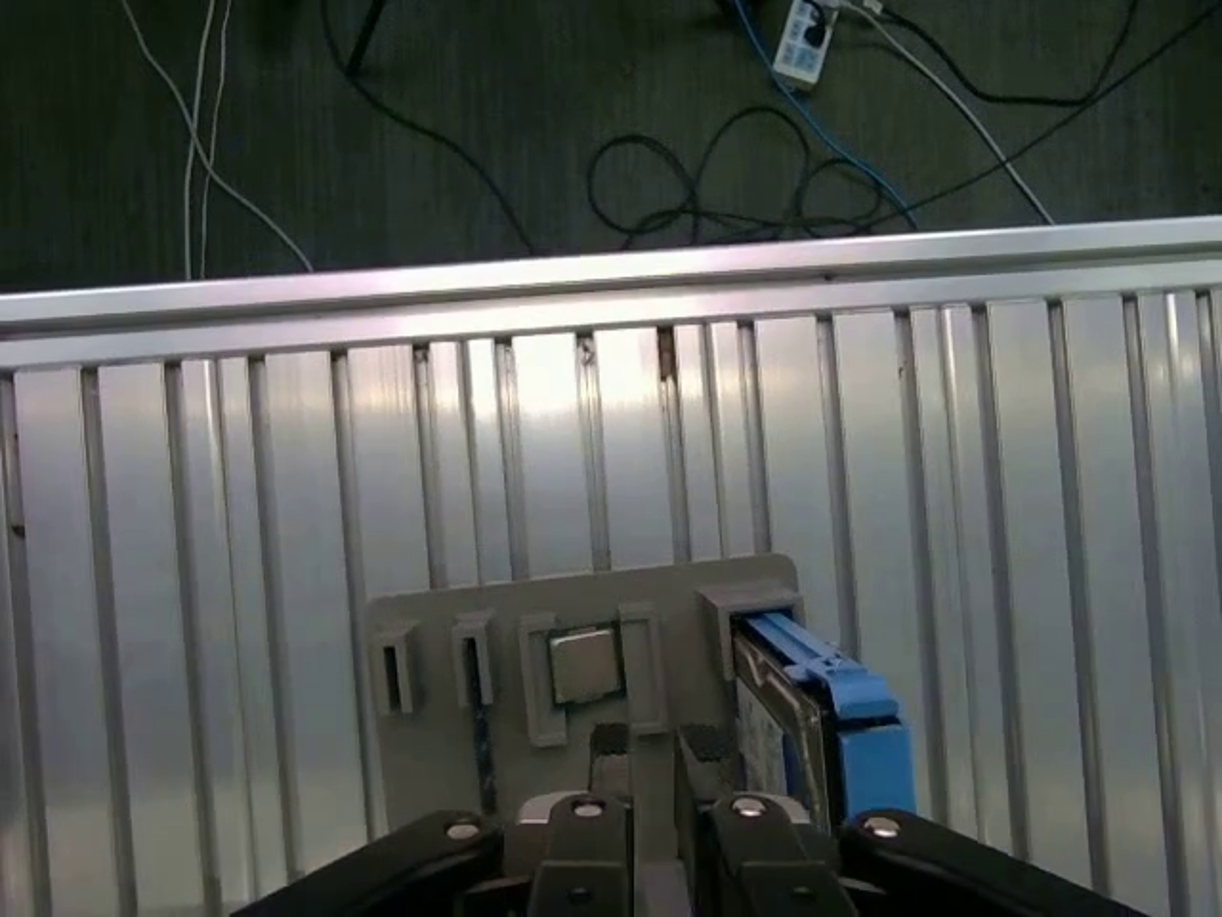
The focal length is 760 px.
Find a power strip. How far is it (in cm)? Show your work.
Position in the image: (799, 58)
Endpoints: (784, 32), (828, 45)
Apparent span = √((828 - 784)² + (45 - 32)²) = 46 px
Real span ≈ 7.4 cm
Depth = focal length · real span / apparent span = 760 · 7.4 / 46 = 122.3 cm
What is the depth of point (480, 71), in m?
1.208
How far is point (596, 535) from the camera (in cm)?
37.4
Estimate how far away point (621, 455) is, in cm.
37.3
